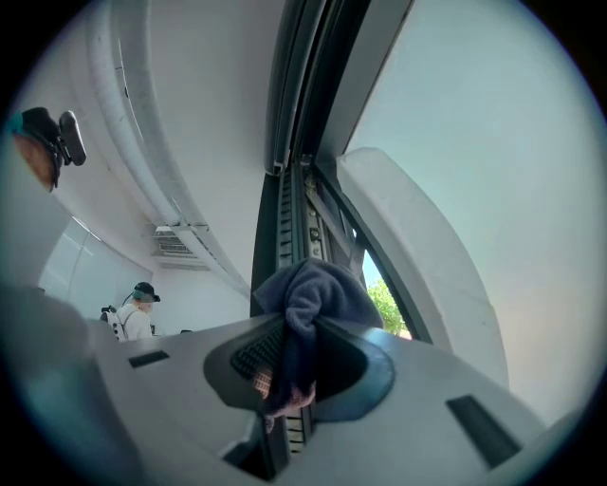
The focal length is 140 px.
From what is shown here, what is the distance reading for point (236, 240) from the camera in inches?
24.65

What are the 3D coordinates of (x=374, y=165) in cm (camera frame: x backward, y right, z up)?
(-17.1, 9.4, 10.6)

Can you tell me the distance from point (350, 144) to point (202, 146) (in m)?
0.320

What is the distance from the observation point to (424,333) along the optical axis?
0.413 feet

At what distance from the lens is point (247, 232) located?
0.574 meters

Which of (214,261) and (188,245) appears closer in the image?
(188,245)

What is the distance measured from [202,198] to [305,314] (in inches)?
18.87

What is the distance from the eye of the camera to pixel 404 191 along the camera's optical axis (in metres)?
0.147

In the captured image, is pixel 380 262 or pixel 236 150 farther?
pixel 236 150

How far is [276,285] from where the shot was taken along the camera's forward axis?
0.113 metres

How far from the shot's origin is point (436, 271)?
125mm

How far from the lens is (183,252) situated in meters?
2.451

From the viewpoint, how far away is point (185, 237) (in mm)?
931

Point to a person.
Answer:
(137, 312)

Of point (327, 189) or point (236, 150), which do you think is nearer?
point (327, 189)

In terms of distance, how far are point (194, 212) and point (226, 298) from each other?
303.7 centimetres

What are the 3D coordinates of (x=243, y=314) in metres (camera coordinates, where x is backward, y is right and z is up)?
(-3.010, -1.458, -1.686)

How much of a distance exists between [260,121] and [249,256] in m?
0.688
